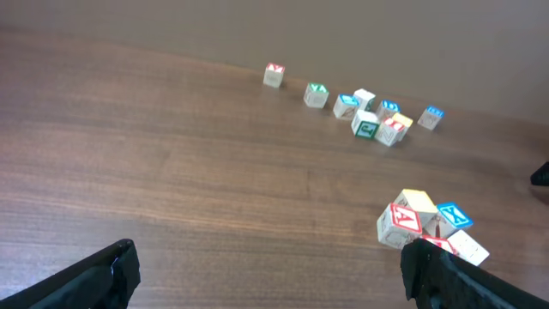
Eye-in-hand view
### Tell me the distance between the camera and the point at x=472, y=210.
Looking through the camera, the point at x=472, y=210 is about 345 millimeters away.

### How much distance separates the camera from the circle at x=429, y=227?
The range from the camera to the circle at x=429, y=227 is 293 millimeters.

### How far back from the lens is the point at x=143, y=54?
The point at x=143, y=54 has a depth from the camera of 499 millimeters.

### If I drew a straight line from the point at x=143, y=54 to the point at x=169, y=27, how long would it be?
Measured in 3D, the distance from the point at x=143, y=54 to the point at x=169, y=27 is 68 millimeters.

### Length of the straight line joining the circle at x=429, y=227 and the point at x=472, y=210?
The real-world distance between the circle at x=429, y=227 and the point at x=472, y=210 is approximately 98 millimeters.

